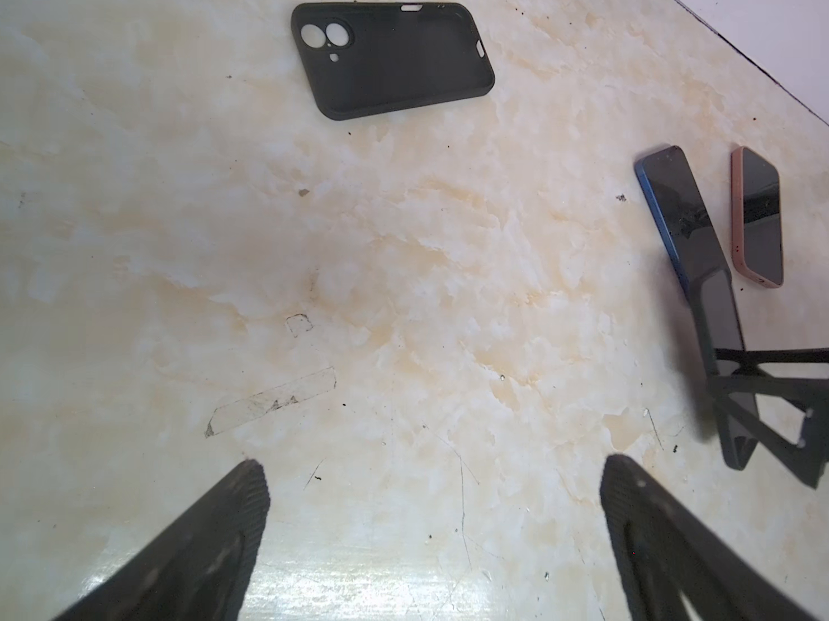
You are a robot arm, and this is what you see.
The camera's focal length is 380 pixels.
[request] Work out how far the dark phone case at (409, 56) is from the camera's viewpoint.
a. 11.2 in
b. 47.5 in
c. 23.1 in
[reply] a.
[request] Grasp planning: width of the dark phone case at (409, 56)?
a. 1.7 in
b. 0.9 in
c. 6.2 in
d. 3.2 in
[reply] d.
